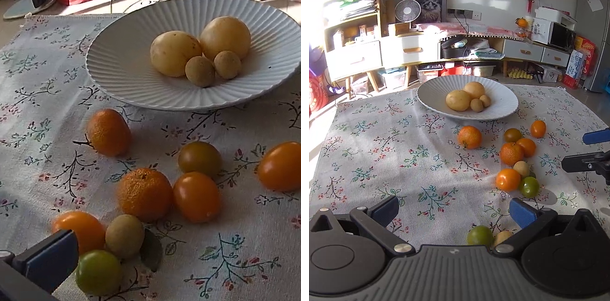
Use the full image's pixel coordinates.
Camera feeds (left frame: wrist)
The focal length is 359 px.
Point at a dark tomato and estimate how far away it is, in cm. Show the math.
Pixel: (200, 159)
Opposite edges: (178, 154), (221, 162)
Span in pixels = √((221 - 178)² + (162 - 154)²) = 44 px
Real span ≈ 3.1 cm
Depth = focal length × real span / span in pixels = 359 × 3.1 / 44 = 25.3 cm
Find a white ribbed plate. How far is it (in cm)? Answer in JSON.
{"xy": [119, 71], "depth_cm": 32.5}
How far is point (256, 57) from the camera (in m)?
0.34
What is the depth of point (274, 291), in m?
0.19
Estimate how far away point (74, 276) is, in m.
0.21
